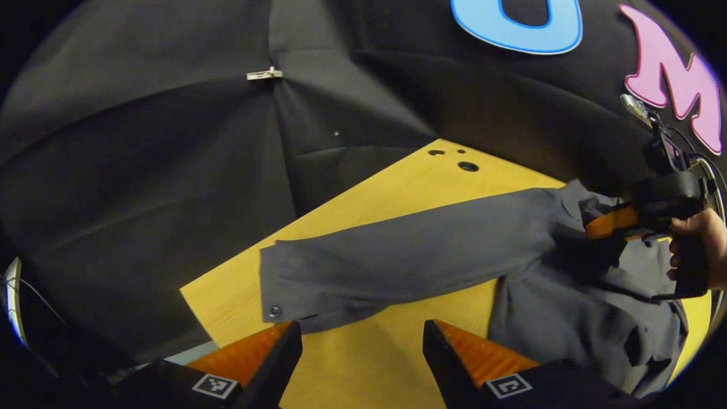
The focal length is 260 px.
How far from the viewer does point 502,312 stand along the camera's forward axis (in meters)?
0.24

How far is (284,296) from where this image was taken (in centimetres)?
25.6

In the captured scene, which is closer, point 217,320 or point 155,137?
point 217,320

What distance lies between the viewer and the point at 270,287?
26.3 cm

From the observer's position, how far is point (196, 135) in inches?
21.12

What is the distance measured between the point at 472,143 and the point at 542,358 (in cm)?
64.0

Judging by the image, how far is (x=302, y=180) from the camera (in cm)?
77.6

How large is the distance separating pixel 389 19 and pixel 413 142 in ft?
1.40

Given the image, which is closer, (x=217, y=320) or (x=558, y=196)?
(x=217, y=320)

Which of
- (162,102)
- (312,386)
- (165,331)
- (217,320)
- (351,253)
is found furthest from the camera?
(165,331)

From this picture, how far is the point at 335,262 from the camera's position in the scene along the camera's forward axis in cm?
31.5

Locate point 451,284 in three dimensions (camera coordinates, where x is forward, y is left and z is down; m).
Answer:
(0.287, -0.108, 0.110)

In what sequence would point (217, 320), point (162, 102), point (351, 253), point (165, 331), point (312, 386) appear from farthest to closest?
point (165, 331) > point (162, 102) > point (351, 253) > point (217, 320) > point (312, 386)

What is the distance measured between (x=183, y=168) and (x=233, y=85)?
11.10 inches

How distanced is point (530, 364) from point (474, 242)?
0.29 metres

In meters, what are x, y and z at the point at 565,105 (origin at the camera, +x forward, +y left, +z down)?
(0.392, -0.441, -0.251)

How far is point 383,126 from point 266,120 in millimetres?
345

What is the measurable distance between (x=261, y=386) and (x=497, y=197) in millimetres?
501

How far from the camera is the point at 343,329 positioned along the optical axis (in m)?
0.24

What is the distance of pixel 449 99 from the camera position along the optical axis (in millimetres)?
602

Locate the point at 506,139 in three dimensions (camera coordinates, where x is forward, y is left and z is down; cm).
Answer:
(58.3, -37.6, -19.5)

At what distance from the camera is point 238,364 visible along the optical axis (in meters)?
0.08

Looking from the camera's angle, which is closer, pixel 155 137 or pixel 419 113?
pixel 155 137
